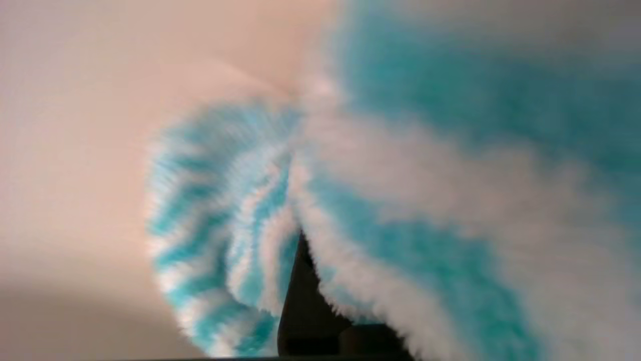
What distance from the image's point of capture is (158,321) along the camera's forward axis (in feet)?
0.681

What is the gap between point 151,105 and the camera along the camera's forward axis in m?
0.184

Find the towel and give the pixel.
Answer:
(401,201)

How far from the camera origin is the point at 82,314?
0.202 metres

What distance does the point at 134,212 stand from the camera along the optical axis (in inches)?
7.67

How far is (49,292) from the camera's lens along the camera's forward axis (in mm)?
199

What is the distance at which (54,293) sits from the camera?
0.200 metres

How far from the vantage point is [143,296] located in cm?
20.7
